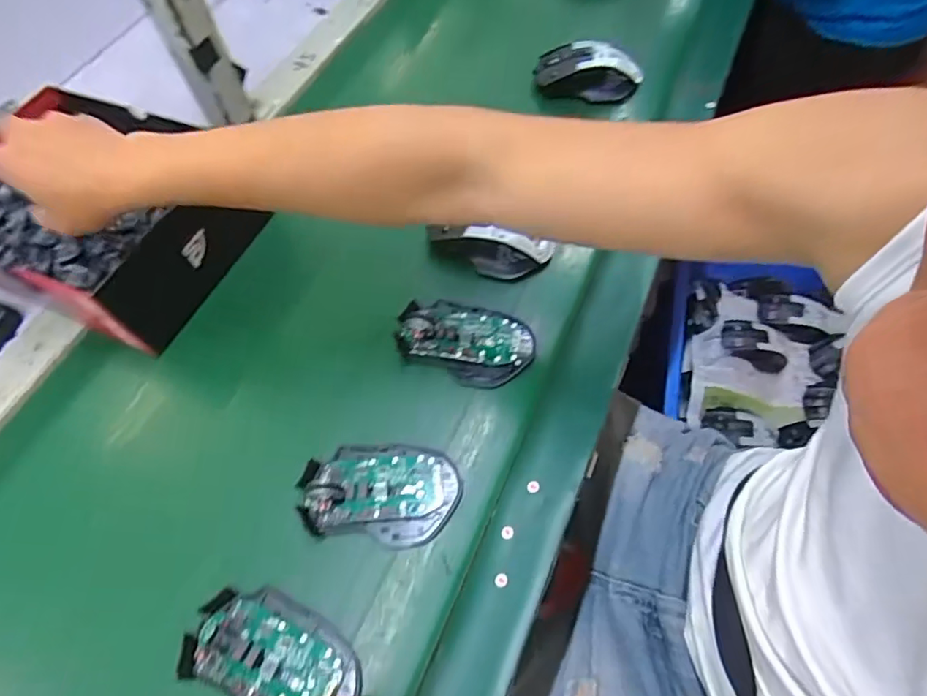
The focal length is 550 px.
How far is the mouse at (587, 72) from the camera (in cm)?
61.8
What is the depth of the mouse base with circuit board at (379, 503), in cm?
40.7
